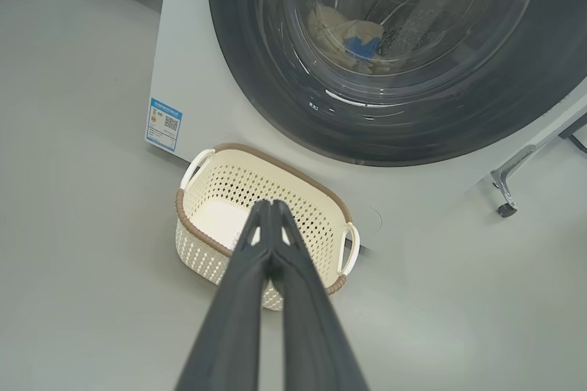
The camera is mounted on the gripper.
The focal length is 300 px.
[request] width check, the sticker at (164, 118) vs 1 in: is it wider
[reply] Yes
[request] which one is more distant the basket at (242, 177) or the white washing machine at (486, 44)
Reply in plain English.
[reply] The basket is further away.
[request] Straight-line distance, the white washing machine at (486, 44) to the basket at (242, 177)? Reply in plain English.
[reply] About 17.5 in, straight-line.
